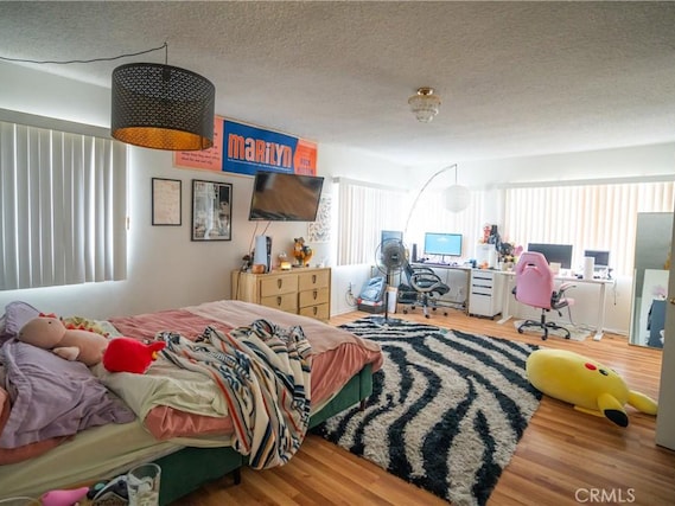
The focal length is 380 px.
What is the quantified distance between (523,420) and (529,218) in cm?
383

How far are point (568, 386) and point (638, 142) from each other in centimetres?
357

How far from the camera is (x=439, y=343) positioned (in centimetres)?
430

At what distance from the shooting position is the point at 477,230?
625 centimetres

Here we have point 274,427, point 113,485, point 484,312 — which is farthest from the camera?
point 484,312

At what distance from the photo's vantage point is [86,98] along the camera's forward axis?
298 centimetres

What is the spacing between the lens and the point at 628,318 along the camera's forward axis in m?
5.03

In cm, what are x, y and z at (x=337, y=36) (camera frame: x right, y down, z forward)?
(0, -124, 215)

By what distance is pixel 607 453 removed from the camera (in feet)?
7.71

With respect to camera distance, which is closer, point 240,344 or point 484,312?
point 240,344

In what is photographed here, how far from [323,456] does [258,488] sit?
1.43 feet

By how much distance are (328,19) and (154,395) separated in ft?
6.56

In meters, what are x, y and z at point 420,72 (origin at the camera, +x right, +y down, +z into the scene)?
(0.58, -1.26, 2.66)

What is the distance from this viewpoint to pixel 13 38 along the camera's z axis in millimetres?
2214

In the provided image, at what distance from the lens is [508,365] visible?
12.1 feet

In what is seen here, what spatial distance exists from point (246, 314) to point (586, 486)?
230 centimetres

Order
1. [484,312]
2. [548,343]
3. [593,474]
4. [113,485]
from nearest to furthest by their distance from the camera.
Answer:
[113,485] < [593,474] < [548,343] < [484,312]

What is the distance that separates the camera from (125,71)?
5.24 feet

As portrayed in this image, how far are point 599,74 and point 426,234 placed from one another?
3.94 m

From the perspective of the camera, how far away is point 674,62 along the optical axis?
250 cm

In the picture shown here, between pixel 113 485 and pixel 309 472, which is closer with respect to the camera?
pixel 113 485

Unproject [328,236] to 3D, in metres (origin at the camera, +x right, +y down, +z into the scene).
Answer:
(-0.15, -0.24, 5.49)

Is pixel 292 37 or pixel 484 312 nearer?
pixel 292 37
